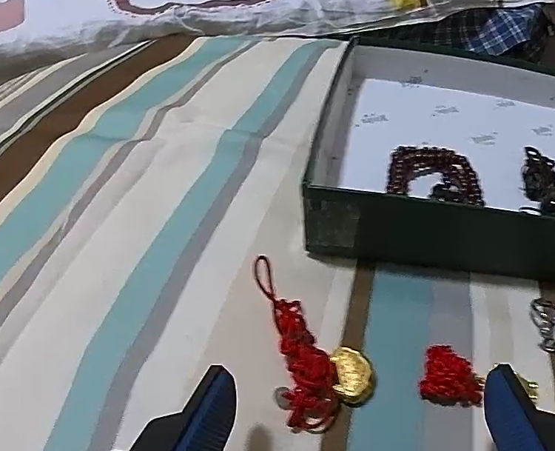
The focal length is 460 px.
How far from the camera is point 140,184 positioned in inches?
9.56

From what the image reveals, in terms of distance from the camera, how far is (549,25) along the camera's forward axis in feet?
2.792

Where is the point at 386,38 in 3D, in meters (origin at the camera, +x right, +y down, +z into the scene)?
(0.170, -0.315, 0.700)

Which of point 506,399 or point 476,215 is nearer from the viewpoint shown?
point 506,399

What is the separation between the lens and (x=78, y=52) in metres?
0.477

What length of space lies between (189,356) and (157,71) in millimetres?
302

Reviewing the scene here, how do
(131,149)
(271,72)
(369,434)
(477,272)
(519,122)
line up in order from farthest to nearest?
(271,72), (519,122), (131,149), (477,272), (369,434)

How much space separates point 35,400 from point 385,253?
15.3cm

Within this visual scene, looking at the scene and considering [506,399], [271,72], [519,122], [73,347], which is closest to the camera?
[506,399]

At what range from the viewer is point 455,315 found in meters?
0.168

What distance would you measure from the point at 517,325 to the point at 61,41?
0.537 m

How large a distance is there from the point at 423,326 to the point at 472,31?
2.633 feet

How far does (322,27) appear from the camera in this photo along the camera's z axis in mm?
624

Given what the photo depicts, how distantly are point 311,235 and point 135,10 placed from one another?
48.1cm

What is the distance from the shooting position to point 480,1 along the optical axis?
727 mm

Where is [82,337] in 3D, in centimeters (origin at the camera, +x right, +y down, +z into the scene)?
(-7.9, 4.2, 16.7)

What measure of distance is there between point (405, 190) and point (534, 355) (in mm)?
107

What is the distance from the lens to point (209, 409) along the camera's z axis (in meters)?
0.096

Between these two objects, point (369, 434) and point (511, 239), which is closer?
point (369, 434)

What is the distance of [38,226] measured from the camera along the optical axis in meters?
0.222

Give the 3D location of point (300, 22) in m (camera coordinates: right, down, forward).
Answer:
(0.023, -0.290, 0.608)

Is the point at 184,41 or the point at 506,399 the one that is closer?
the point at 506,399

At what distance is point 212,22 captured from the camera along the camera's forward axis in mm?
546
